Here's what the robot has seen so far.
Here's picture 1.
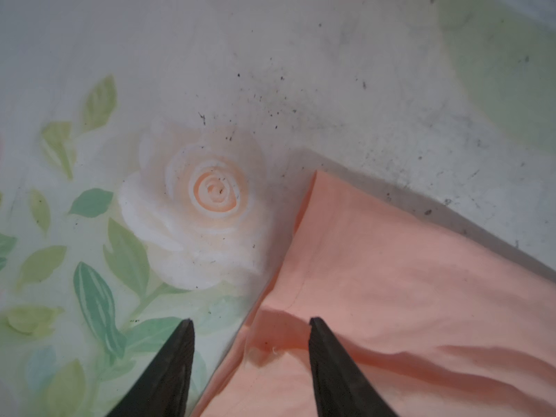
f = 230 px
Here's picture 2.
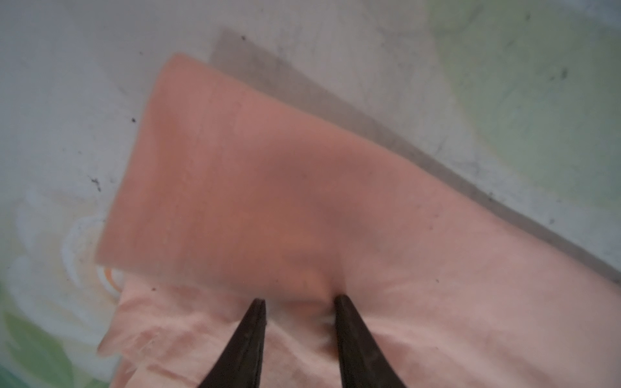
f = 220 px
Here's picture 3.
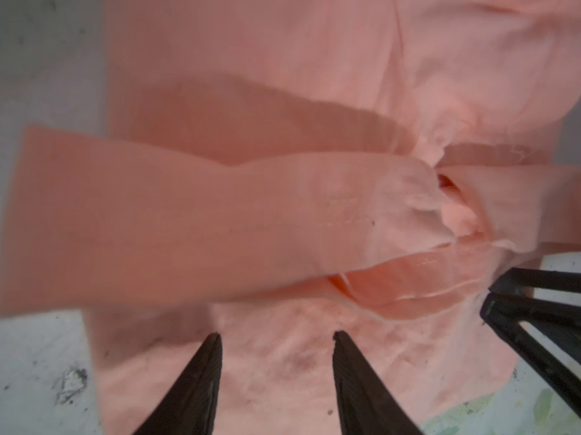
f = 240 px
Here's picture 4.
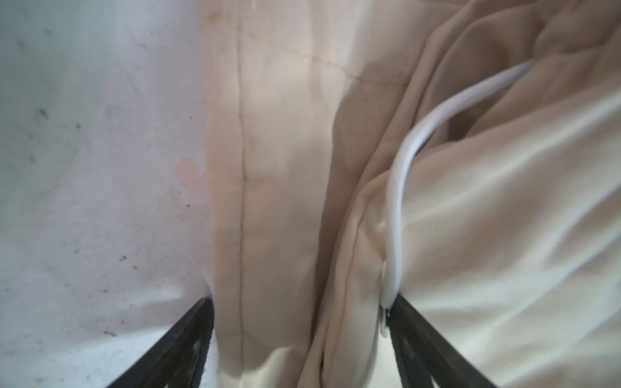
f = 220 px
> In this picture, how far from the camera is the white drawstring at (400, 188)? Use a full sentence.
From the lens, the white drawstring at (400, 188) is about 7.4 cm away.
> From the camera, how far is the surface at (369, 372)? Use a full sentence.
The camera is separated from the surface at (369, 372) by 9.4 cm.
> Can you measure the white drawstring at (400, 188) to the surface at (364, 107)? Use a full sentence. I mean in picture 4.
As the crow flies, the white drawstring at (400, 188) to the surface at (364, 107) is 3.0 cm.
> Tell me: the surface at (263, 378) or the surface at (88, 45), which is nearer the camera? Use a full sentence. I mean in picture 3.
Out of the surface at (263, 378) and the surface at (88, 45), closest to the camera is the surface at (88, 45).
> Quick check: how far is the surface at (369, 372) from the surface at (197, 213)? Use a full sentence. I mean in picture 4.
Between the surface at (369, 372) and the surface at (197, 213), the distance is 9.6 cm.
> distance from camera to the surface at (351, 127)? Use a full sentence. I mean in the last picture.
Relative to the camera, the surface at (351, 127) sits at a depth of 8.1 cm.
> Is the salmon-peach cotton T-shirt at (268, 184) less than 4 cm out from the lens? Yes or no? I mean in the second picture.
no
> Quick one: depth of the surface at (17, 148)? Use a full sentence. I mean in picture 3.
The photo places the surface at (17, 148) at a depth of 8.0 cm.
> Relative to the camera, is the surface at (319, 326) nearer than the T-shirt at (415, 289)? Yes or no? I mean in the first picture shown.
yes
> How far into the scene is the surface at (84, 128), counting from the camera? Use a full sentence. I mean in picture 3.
The photo places the surface at (84, 128) at a depth of 8.5 cm.
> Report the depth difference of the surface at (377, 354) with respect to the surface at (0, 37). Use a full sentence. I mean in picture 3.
The distance from the camera to the surface at (377, 354) exceeds that to the surface at (0, 37) by 4.9 cm.
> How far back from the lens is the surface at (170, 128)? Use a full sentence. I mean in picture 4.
From where the picture was taken, the surface at (170, 128) is about 7.7 cm away.
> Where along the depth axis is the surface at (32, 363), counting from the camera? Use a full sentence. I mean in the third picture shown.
Along the camera's viewing axis, the surface at (32, 363) is 9.9 cm out.
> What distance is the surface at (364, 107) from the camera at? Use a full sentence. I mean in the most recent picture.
The estimated depth of the surface at (364, 107) from the camera is 8.0 cm.
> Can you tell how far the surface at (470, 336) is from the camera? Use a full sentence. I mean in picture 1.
The surface at (470, 336) lies at roughly 15.9 cm from the camera.
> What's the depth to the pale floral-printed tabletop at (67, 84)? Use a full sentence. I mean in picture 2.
The photo places the pale floral-printed tabletop at (67, 84) at a depth of 7.7 cm.
